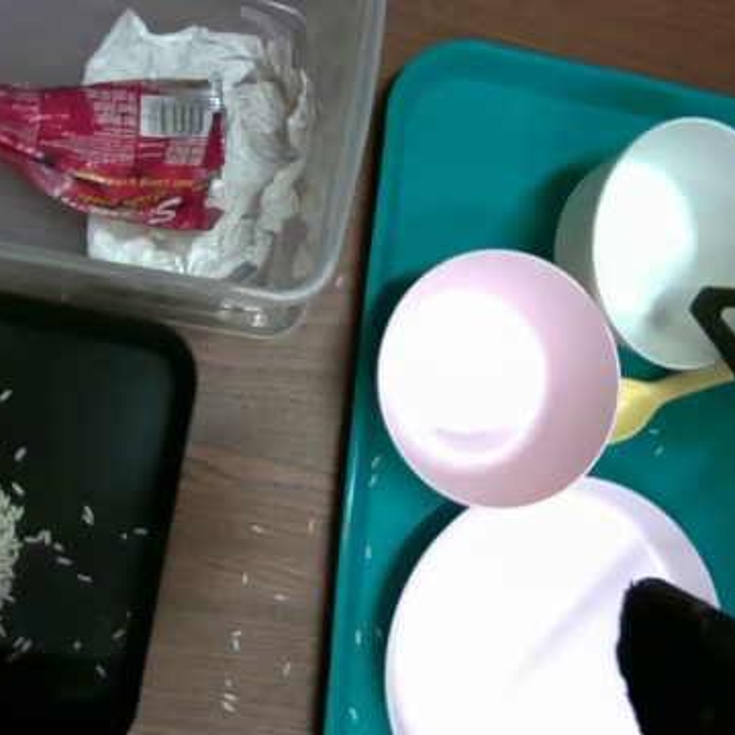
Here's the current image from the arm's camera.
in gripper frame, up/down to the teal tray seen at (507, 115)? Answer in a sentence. For the arm to point straight at the teal tray seen at (507, 115), its up/down shift in the gripper's own frame is 1.5 inches up.
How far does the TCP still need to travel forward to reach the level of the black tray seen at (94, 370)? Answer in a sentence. The forward distance from the fingertips along the tool axis to the black tray seen at (94, 370) is 8.5 inches.
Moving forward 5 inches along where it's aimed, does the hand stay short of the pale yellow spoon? Yes.
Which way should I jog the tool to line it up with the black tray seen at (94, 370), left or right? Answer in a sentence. To line up with the black tray seen at (94, 370), the gripper must shift left.
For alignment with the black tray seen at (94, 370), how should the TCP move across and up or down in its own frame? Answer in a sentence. Aligning the claw with the black tray seen at (94, 370) in the tool frame takes 4.0 inches left and 2.7 inches down.
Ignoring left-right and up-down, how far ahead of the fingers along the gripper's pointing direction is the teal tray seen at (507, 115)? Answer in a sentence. Along the gripper's pointing direction, the teal tray seen at (507, 115) lies ahead of the fingertips by 12.8 inches.
